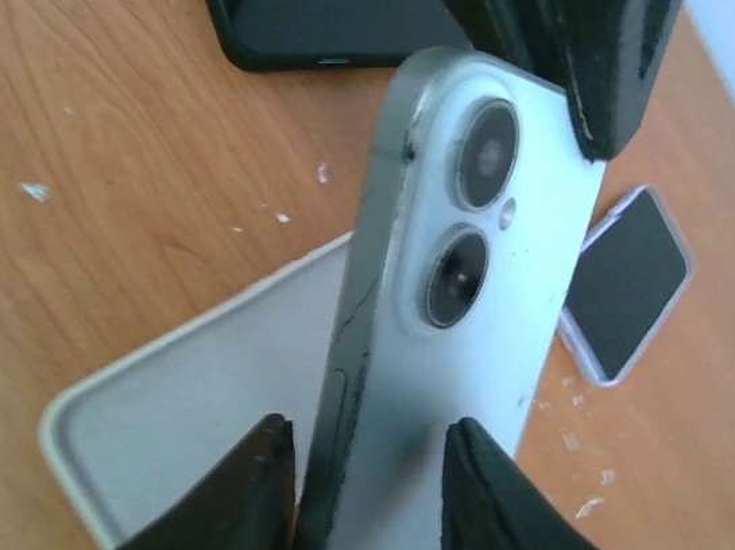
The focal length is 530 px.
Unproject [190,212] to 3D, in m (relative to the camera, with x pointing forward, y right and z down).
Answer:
(0.205, -0.069, -0.025)

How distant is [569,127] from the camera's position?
9.3 cm

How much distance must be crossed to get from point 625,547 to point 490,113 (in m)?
0.311

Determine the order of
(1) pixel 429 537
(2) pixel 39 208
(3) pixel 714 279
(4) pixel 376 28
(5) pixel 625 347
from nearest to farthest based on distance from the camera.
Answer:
(1) pixel 429 537 < (2) pixel 39 208 < (4) pixel 376 28 < (5) pixel 625 347 < (3) pixel 714 279

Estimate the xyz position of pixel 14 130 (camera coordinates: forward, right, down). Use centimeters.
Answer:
(17.8, -12.2, -5.0)

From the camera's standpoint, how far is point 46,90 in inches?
7.31

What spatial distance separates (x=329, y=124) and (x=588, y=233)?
18.3 cm

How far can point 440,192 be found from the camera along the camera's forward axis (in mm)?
68

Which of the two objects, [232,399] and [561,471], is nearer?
[232,399]

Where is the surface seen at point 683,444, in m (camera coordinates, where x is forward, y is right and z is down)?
(0.347, 0.207, 0.111)

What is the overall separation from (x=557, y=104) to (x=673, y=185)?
0.398 m

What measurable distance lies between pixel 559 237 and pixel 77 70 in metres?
0.184

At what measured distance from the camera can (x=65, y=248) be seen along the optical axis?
0.179 m

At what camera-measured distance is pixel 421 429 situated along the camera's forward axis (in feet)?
0.285

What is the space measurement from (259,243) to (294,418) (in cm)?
7.2

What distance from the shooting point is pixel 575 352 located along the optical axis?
0.983 feet

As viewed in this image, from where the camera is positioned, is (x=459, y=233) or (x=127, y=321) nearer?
(x=459, y=233)

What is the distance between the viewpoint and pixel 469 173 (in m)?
0.071

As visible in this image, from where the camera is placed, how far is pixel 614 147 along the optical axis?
3.80 inches

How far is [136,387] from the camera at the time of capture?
0.180 m

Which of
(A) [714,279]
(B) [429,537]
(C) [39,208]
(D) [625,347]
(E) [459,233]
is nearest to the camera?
(E) [459,233]

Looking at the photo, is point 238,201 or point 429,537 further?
point 238,201

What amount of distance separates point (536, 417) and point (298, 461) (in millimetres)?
138
